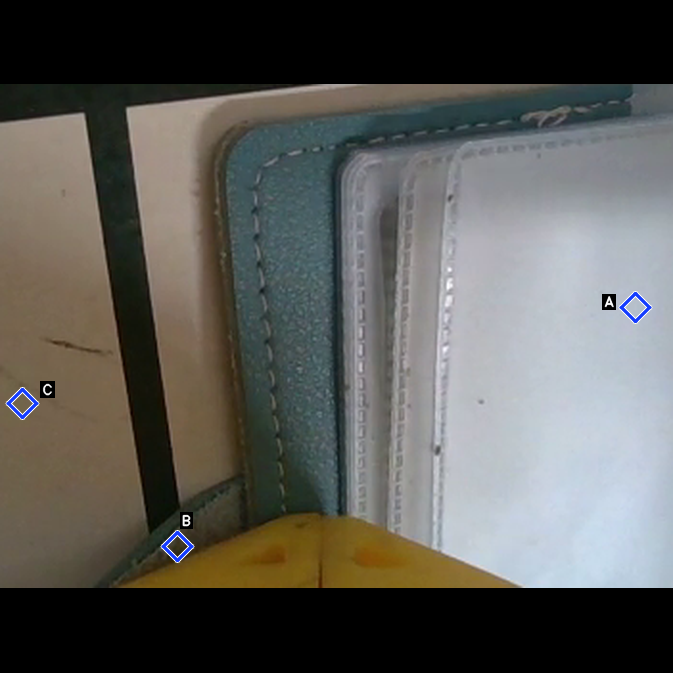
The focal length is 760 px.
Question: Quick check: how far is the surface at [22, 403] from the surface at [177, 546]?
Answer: 2.5 cm

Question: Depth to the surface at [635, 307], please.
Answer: 10.8 cm

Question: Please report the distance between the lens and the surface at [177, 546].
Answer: 8.8 cm

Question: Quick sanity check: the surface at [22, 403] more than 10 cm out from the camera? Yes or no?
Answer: no

